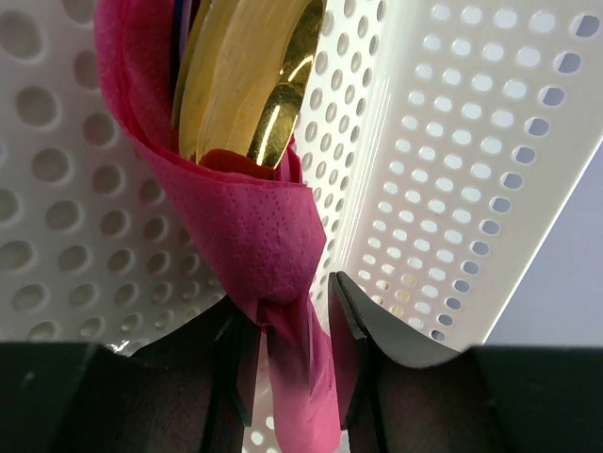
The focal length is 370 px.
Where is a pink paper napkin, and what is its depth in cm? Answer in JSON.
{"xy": [256, 230], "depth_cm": 8.9}
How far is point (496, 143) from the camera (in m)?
0.17
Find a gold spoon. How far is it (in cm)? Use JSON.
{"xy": [252, 60], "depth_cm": 8.4}
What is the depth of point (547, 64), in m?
0.15
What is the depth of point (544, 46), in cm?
15.2
